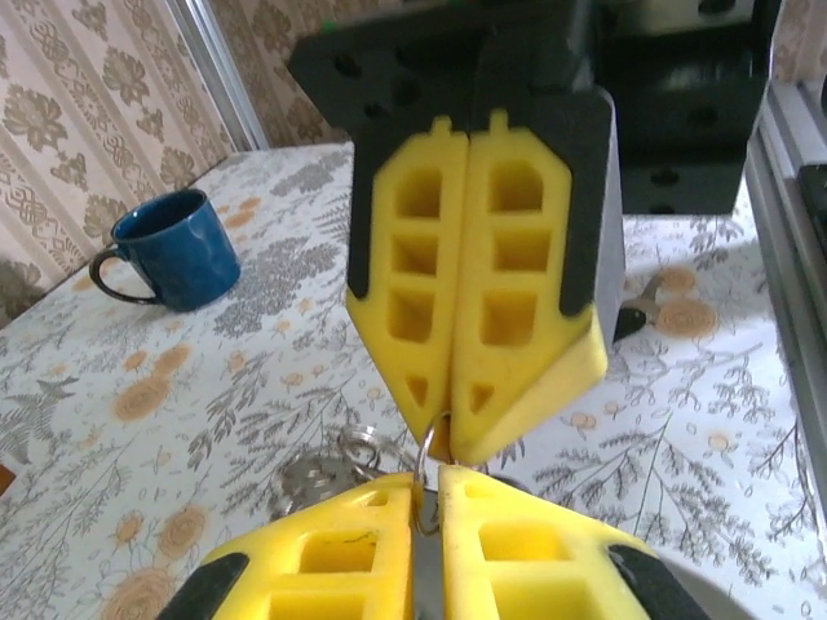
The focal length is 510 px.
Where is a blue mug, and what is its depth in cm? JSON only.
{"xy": [173, 239], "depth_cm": 42.3}
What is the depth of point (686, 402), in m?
0.28
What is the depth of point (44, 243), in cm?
58.5
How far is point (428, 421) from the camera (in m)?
0.10
